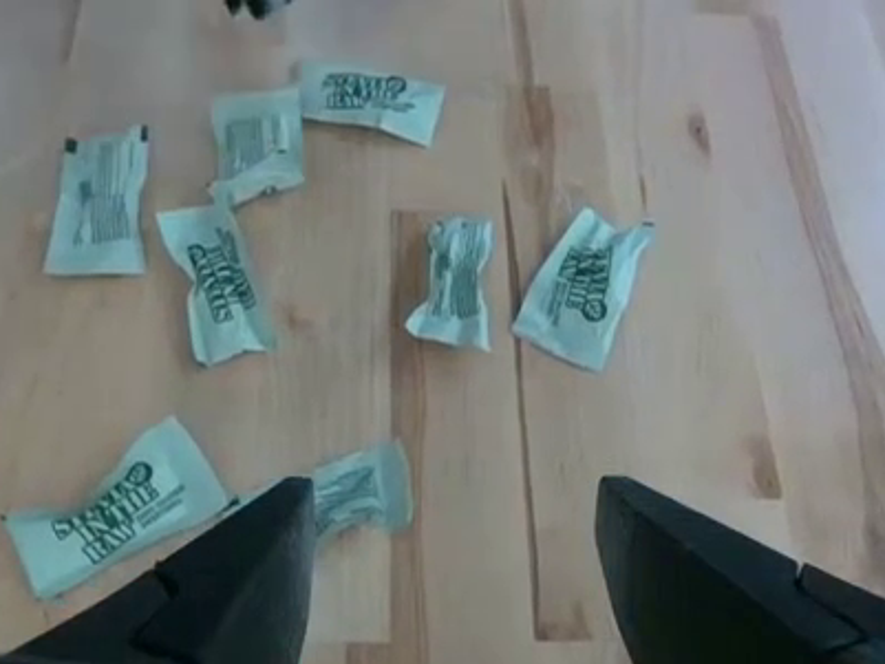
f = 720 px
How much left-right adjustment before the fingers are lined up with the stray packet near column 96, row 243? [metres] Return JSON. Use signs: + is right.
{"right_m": -0.121}
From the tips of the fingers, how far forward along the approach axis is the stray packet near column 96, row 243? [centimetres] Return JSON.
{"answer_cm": 16.1}
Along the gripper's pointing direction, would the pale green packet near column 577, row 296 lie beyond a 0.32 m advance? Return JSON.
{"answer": false}
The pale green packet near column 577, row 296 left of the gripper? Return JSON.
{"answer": false}
